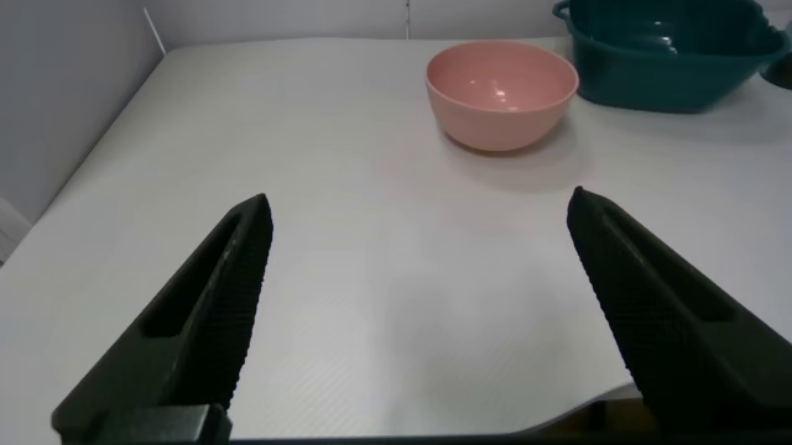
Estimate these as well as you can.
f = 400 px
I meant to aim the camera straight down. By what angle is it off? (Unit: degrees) About 43°
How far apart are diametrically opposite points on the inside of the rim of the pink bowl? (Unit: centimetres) About 14 cm
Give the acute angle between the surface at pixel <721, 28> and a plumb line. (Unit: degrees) About 14°
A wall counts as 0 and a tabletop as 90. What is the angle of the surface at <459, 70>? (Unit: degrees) About 21°
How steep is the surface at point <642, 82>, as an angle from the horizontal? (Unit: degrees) About 69°
